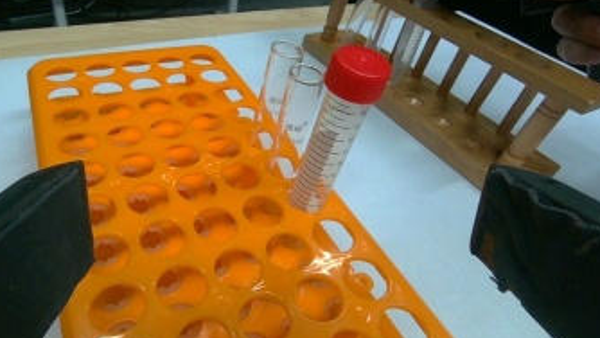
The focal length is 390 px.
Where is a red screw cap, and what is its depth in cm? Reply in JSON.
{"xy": [360, 69], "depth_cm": 12.8}
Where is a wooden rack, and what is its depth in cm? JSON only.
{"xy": [473, 142], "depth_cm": 29.5}
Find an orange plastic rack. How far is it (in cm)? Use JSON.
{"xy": [227, 290], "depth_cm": 14.2}
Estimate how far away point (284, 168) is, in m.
0.191
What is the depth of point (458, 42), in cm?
26.8
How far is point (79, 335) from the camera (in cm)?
12.3
